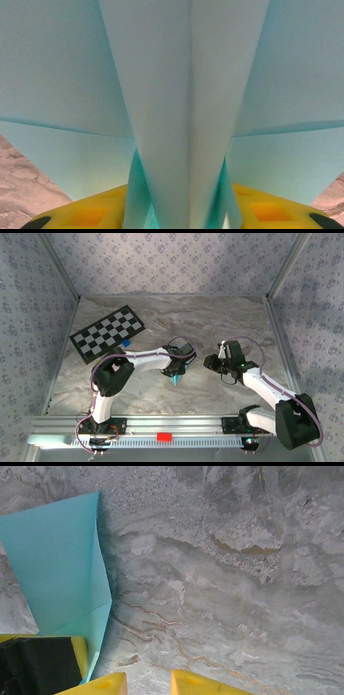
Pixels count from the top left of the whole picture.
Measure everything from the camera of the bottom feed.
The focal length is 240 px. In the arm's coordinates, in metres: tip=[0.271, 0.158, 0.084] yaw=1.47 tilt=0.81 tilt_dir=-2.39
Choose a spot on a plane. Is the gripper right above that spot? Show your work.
Plane: pixel (52, 567)
Where the gripper would land: (220, 652)
Error right in the picture ≈ -0.137 m
Error up in the picture ≈ 0.067 m
Picture right, in the arm's axes = (cos(yaw), sin(yaw)) = (cos(1.47), sin(1.47)) = (0.101, 0.995)
Picture up, in the arm's axes = (-sin(yaw), cos(yaw)) = (-0.995, 0.101)
Move = error right * picture right + error up * picture up = -0.137 * (0.101, 0.995) + 0.067 * (-0.995, 0.101) = (-0.081, -0.130) m
New position = tip + move = (0.271, 0.158) + (-0.081, -0.130) = (0.190, 0.028) m
Distance to move = sqrt((-0.081)^2 + (-0.130)^2) = 0.153 m
Lined up (within 0.02 m)? 0.153 >= 0.02, so no
